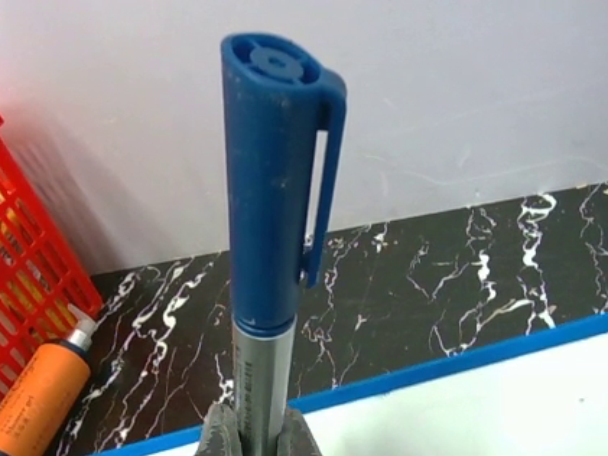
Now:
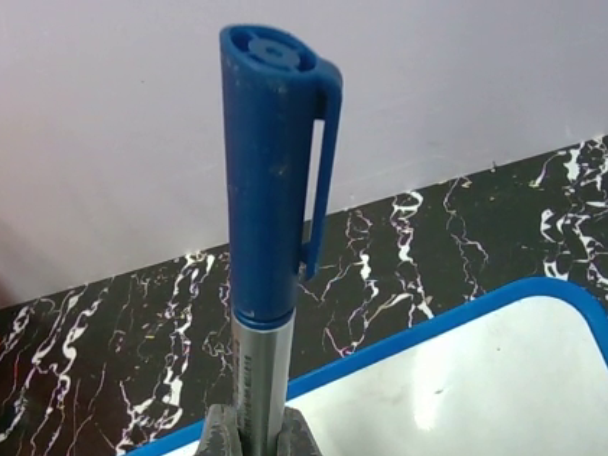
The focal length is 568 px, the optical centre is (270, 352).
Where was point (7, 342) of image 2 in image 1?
[111, 304]
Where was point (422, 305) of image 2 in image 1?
[544, 313]
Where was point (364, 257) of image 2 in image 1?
[484, 258]
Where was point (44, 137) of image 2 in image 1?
[173, 107]
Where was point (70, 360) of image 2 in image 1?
[168, 327]
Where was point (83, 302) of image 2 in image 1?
[187, 273]
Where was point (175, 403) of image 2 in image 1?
hidden
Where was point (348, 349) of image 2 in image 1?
[456, 351]
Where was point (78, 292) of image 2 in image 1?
[184, 263]
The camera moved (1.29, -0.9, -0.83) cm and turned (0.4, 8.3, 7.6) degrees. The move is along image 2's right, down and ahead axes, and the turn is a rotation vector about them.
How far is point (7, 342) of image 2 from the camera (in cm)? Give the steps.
Same point in image 1: (111, 304)
Lens distortion: small
Without the rotation = (111, 304) rotated by (-0.4, -8.3, -7.6) degrees = (13, 334)
Shift in y = 334 - 342 = -8 px, too small to triangulate
Estimated depth ~ 63.8 cm
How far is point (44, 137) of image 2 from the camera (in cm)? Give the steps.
Same point in image 1: (173, 107)
Lens distortion: small
Without the rotation = (173, 107) rotated by (-0.4, -8.3, -7.6) degrees = (53, 123)
Shift in y = 123 - 137 = -14 px
Pixels from centre = 123 - 352 = -229 px
Depth = (focal length * move down - pixels from centre * move ahead) / shift = (568 * (-0.9) - (-229) * (-0.83)) / (-14) = (-511.2 - 190.07) / (-14) = -701.27 / (-14) = 50.1 cm
